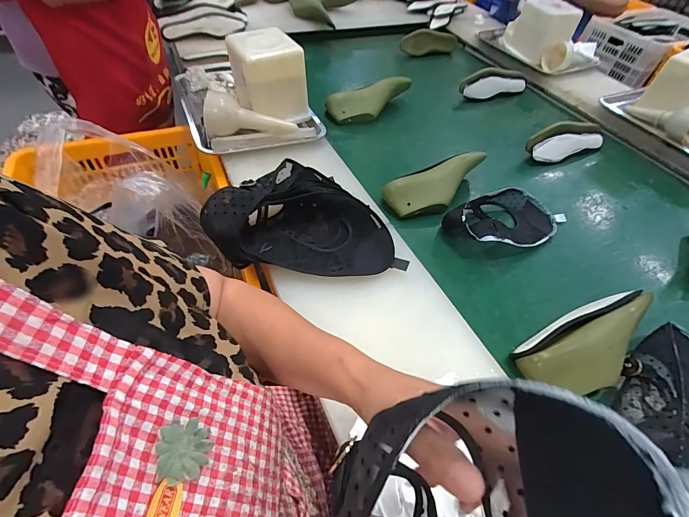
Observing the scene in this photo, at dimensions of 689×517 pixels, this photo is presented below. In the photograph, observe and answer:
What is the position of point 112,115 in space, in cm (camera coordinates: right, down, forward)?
(-63.1, -38.8, 93.0)

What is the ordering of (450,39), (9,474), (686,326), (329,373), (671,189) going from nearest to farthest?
(9,474) < (329,373) < (686,326) < (671,189) < (450,39)

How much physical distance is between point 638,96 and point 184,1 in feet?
5.117

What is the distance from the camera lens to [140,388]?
0.691ft

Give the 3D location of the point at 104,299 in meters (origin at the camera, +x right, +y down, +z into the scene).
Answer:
(-0.151, 0.026, 0.215)

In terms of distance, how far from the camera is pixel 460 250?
68.6 centimetres

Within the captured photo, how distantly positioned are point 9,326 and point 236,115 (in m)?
0.697

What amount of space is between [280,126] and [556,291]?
66.9 centimetres

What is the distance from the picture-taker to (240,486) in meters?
0.234

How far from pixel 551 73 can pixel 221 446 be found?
1.457 meters

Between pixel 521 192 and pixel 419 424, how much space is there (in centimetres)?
74.8

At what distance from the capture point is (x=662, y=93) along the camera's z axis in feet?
3.270

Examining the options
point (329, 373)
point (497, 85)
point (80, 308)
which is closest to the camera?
point (80, 308)

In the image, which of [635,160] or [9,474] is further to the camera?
[635,160]

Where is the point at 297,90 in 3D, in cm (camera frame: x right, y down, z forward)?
(-10.8, -38.9, 79.4)

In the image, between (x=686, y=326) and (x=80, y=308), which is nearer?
(x=80, y=308)

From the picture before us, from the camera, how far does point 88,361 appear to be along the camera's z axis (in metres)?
0.191

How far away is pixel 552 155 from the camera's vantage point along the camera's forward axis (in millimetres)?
921

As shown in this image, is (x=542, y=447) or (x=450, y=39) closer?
(x=542, y=447)

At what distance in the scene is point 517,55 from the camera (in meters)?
1.291

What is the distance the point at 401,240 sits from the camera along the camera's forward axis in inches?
24.49

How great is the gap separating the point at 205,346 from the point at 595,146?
1.168 m

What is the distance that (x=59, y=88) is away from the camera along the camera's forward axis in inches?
34.43
